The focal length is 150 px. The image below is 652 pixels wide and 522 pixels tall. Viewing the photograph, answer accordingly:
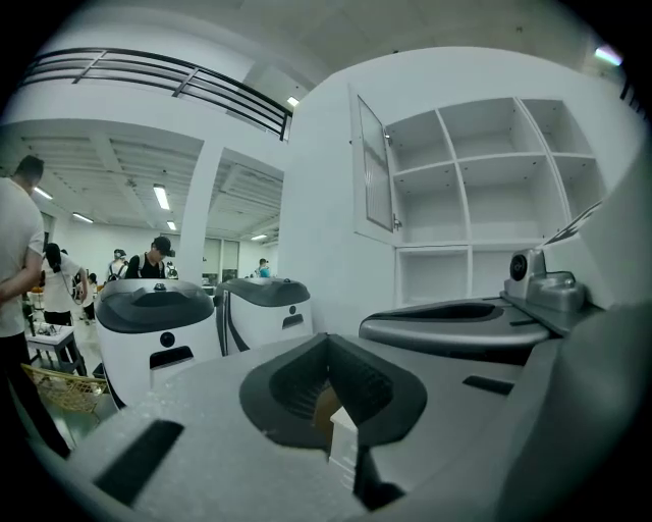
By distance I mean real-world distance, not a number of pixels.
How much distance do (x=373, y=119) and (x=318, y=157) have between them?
3.006 ft

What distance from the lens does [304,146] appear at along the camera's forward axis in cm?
149.5

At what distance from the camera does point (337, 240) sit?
1116 millimetres

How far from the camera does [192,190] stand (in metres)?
1.018

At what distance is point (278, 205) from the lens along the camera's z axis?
3142mm

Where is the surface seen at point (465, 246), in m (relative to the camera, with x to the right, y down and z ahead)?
(0.472, -0.042, 0.420)

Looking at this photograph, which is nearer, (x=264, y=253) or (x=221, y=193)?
(x=221, y=193)

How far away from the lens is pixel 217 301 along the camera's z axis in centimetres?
92.4

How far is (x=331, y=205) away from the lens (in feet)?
3.842

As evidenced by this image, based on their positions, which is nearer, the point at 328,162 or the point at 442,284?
the point at 442,284

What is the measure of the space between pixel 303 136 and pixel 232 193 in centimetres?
170.0

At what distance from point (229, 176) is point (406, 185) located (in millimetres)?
2208

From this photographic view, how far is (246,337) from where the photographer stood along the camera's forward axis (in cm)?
74.2

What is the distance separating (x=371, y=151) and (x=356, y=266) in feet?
2.262

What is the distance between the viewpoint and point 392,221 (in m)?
0.563

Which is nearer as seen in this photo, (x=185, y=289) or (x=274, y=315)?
(x=185, y=289)

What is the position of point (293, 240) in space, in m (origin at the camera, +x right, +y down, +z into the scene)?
(-0.319, -0.181, 1.485)

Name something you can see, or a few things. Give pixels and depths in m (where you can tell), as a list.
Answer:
- door [374,164]: 0.476 m
- open shelves [489,195]
